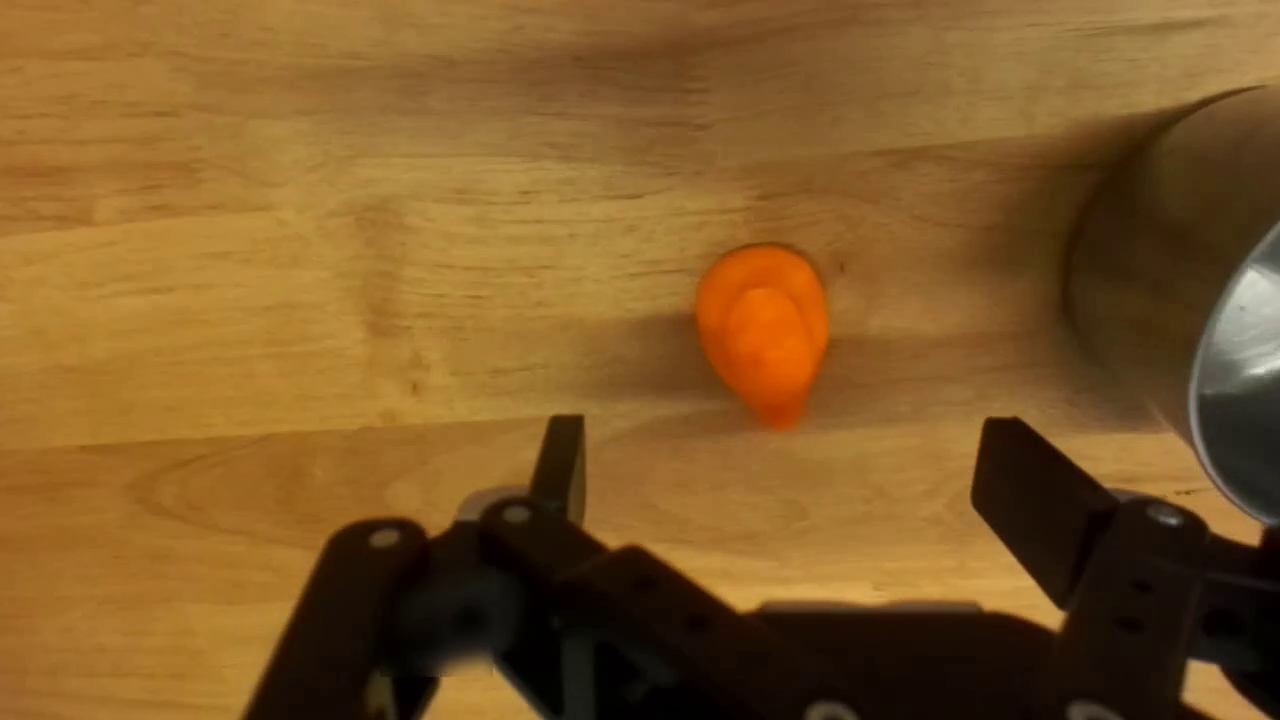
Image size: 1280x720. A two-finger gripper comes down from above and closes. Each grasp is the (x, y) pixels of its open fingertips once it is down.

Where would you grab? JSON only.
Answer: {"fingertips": [[697, 378], [849, 248]]}

